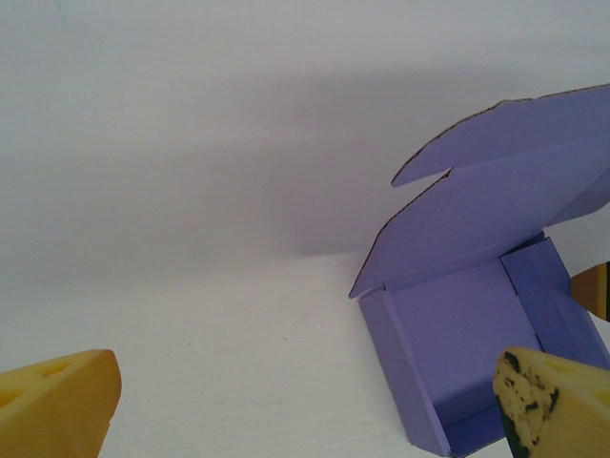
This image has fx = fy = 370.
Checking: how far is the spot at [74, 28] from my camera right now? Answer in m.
0.303 m.

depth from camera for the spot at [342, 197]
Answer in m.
0.299 m.

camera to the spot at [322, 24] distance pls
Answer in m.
0.358 m.

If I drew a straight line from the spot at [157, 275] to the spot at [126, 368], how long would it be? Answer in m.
0.061 m.

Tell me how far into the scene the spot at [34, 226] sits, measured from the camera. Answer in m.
0.247 m.

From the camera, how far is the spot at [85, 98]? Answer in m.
0.284 m.

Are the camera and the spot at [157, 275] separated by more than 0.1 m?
Yes.

